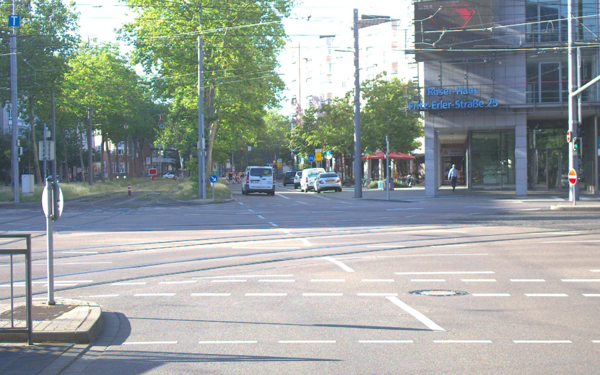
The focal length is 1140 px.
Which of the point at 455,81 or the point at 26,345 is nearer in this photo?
the point at 26,345

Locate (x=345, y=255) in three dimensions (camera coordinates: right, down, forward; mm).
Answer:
(850, 1277, 21394)

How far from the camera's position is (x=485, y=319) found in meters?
12.0

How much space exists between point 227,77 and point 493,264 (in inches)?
1967

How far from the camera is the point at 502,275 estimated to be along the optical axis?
16812 millimetres

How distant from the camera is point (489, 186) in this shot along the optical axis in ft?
238

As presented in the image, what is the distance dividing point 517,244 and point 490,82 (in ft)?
135

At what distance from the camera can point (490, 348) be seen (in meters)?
10.0

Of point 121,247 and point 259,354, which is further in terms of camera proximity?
point 121,247

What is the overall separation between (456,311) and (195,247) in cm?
1171

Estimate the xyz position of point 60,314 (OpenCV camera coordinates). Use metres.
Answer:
(-2.42, 1.28, 11.50)

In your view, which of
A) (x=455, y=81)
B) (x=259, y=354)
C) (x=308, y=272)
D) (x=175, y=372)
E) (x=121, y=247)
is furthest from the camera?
(x=455, y=81)

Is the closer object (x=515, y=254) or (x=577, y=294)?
(x=577, y=294)

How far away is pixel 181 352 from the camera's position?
9752mm

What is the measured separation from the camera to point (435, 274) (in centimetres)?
1693

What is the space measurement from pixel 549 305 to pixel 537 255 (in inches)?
285

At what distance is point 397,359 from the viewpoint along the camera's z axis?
9.36 m

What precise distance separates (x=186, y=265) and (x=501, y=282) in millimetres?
5934

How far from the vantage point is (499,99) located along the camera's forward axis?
202 ft

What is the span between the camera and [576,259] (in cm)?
1935

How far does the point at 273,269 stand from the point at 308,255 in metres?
3.00

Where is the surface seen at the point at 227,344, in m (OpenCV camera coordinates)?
(-0.65, 1.40, 10.21)

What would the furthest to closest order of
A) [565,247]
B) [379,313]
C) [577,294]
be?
[565,247], [577,294], [379,313]
